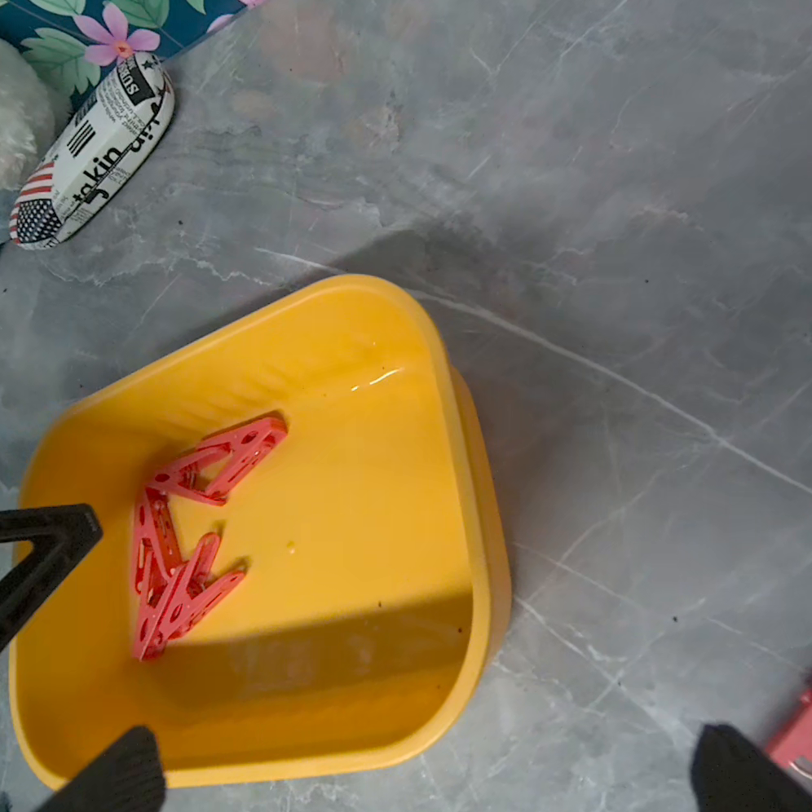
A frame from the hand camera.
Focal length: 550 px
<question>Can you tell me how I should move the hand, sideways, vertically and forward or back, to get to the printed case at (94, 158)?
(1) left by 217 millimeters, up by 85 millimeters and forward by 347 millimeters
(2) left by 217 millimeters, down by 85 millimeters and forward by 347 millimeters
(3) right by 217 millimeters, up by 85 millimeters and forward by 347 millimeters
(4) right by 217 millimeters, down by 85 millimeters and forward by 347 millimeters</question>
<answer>1</answer>
